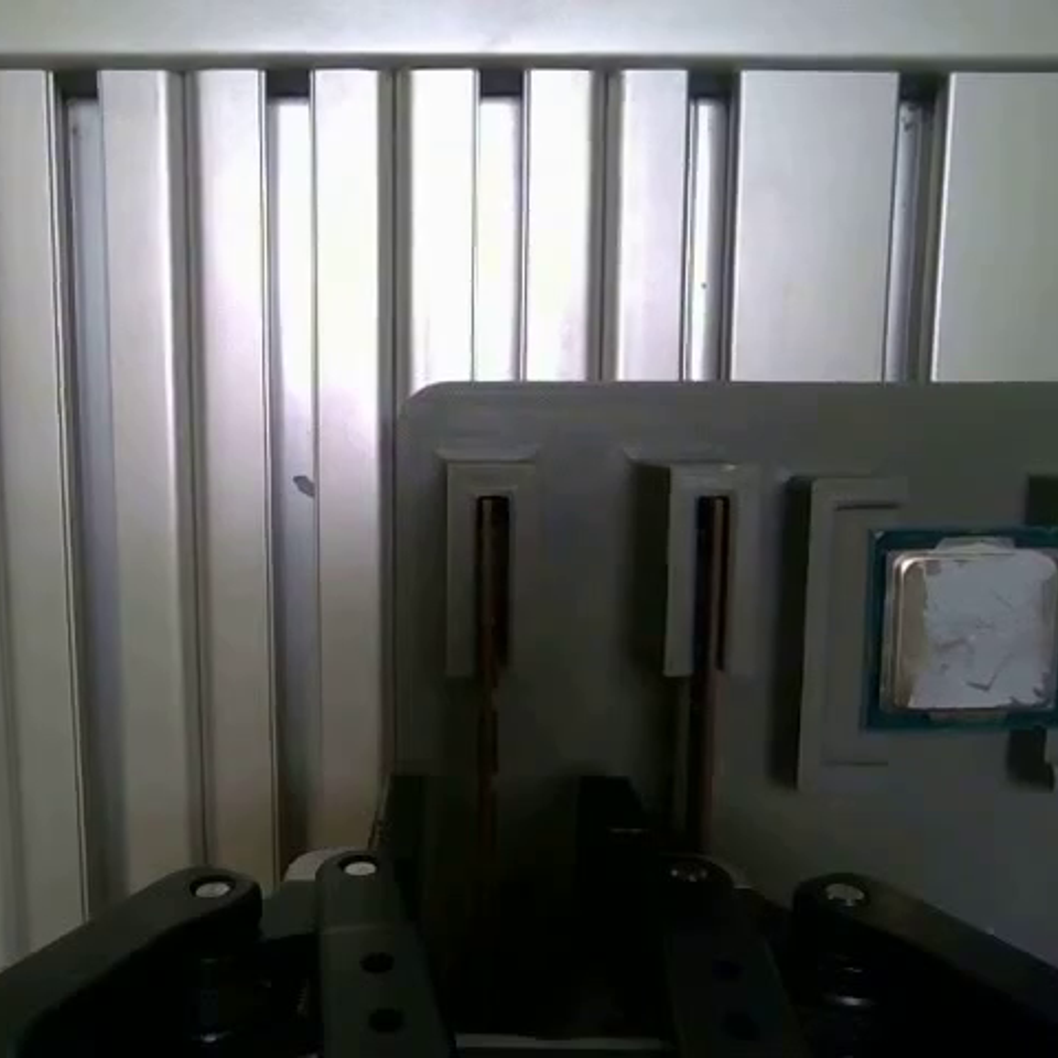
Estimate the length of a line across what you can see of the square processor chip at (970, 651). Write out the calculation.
Real size ~ 3.5 cm
Opposite edges: (969, 725), (972, 531)
Size in pixels = sqrt((972 - 969)**2 + (725 - 531)**2) = 194 px
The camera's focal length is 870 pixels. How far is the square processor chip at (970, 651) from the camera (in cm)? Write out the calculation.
Depth = focal length * real size / size in pixels = 870 * 3.5 / 194 = 15.7 cm
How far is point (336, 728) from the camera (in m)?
0.17
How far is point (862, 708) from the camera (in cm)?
15.9
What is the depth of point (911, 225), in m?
0.17
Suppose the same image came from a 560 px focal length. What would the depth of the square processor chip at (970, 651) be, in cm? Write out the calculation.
Depth = focal length * real size / size in pixels = 560 * 3.5 / 194 = 10.1 cm
